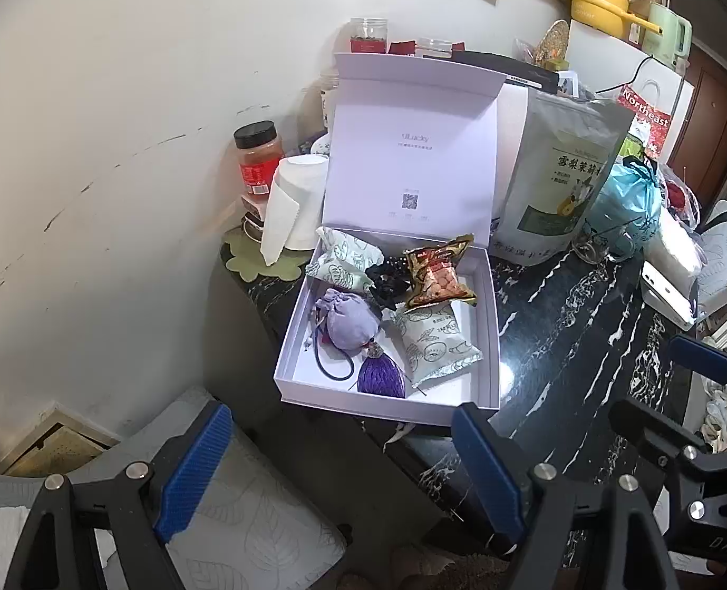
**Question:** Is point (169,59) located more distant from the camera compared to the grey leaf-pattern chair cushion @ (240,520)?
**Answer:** Nope.

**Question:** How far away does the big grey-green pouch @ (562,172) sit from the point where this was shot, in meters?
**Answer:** 0.356 metres.

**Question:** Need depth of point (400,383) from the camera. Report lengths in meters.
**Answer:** 0.353 metres.

